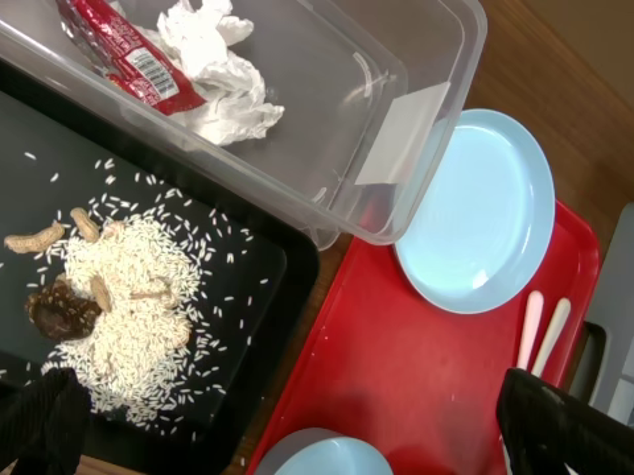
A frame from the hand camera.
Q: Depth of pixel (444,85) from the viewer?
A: 30.1 centimetres.
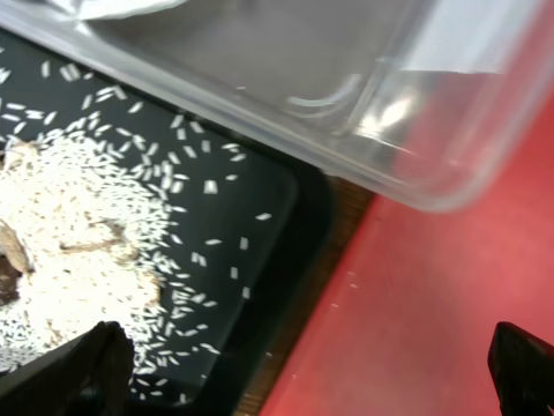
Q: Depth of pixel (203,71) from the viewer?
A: 18.3 centimetres.
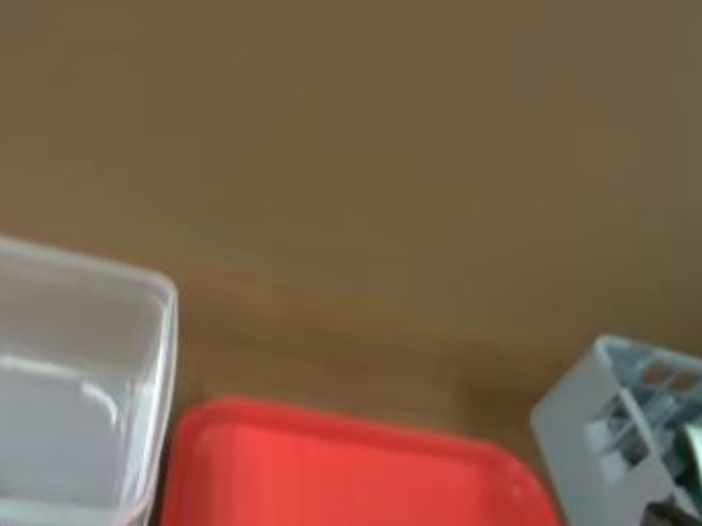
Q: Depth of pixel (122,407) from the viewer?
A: 45.3 centimetres.
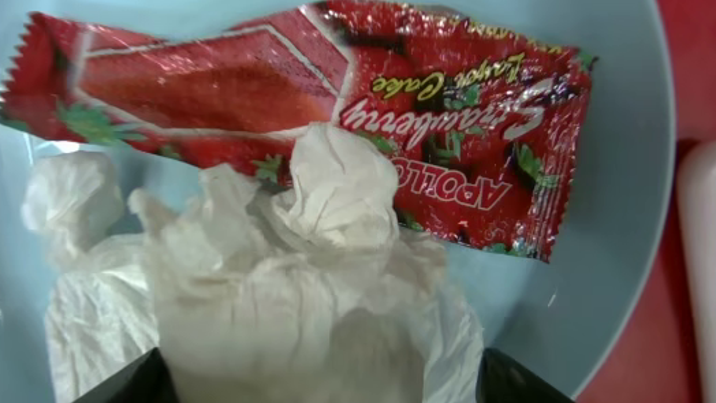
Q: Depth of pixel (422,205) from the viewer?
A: 11.5 centimetres.
